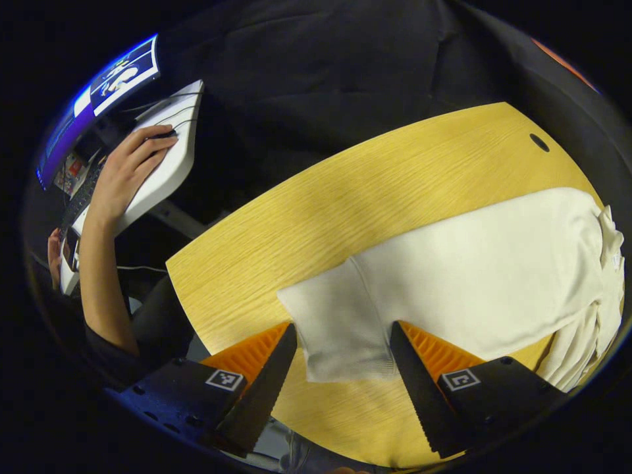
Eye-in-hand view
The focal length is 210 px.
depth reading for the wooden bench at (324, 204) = 17 centimeters
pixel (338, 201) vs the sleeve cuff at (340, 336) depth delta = 4 centimeters
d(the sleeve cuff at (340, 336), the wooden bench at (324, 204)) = 12 centimeters
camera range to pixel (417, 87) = 43 centimeters
